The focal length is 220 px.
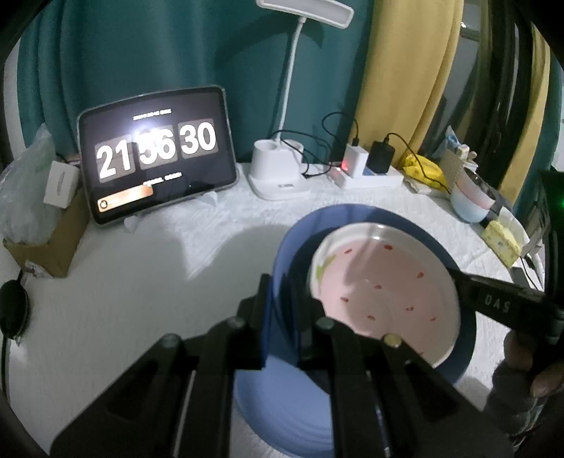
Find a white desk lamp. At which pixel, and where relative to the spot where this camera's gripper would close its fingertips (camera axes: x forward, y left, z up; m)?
(278,173), offset (0.236, 0.003, 0.129)

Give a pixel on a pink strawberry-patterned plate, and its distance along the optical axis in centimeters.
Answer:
(381, 288), 16.8 centimeters

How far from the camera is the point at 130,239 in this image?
0.799 ft

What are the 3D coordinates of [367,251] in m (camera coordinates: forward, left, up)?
(0.167, -0.072, -0.019)

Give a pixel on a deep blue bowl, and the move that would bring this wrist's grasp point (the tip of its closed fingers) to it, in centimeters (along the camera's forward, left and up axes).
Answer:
[352, 215], offset (4.4, -6.1, 4.5)

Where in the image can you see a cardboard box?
(53, 240)

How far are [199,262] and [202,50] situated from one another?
0.347 meters

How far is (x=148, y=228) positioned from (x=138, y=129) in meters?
0.146

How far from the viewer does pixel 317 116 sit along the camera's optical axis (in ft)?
1.282

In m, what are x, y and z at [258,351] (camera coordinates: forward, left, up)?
(0.067, 0.008, -0.043)

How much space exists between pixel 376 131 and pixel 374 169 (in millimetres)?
88

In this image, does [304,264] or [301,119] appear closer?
[304,264]

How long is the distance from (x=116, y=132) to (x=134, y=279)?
0.206 m

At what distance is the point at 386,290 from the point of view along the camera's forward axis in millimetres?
167

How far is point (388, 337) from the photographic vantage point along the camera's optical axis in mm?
65

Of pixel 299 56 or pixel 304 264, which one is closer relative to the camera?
pixel 304 264

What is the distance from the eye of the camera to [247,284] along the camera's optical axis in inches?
9.03

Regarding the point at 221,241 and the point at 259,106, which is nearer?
the point at 221,241

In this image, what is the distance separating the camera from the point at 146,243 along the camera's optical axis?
245mm

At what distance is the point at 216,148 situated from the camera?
316 mm

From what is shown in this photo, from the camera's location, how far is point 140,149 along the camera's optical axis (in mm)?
248

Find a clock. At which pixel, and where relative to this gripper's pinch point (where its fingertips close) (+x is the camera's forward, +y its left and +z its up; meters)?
(154, 151), offset (0.132, 0.182, 0.146)
